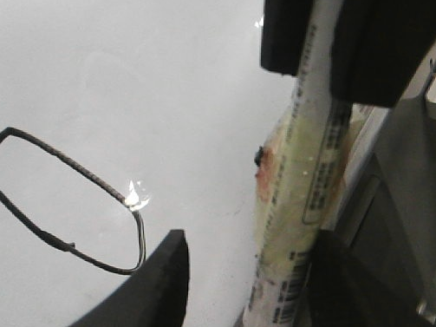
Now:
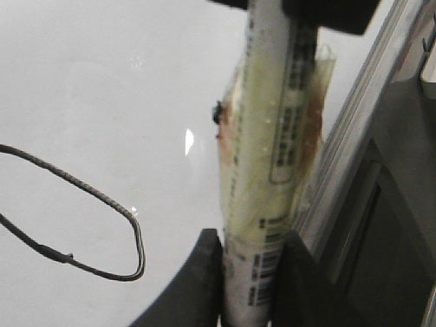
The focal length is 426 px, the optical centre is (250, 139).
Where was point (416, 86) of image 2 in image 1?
[420, 105]
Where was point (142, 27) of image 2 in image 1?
[161, 23]
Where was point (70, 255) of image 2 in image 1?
[72, 244]
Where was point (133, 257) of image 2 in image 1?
[134, 251]
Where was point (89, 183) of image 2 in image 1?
[96, 174]
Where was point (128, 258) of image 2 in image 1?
[129, 252]
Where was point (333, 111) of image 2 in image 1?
hidden
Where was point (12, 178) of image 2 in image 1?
[20, 162]
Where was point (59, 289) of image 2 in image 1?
[58, 277]
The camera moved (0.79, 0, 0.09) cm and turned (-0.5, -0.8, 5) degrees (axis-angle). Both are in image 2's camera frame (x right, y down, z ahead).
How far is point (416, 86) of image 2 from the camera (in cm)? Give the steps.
In image 1: (420, 105)
Lens distortion: small
Without the rotation = (420, 105) rotated by (0.5, 0.8, -5) degrees = (423, 86)
Disparity in x = 423 - 416 = 7 px, too small to triangulate
Depth by eye ≈ 43.2 cm
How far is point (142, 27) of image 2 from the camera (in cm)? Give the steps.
In image 1: (161, 23)
Lens distortion: small
Without the rotation = (161, 23) rotated by (0.5, 0.8, -5) degrees = (157, 27)
Disparity in x = 157 - 142 = 15 px
Pixels from centre = 157 - 250 = -93 px
Depth = (focal length * move right - pixels from centre * move ahead) / disparity = (426 * 0.79 - (-93) * 0.09) / 15 = (336.54 - (-8.37)) / 15 = 344.91 / 15 = 23.0 cm
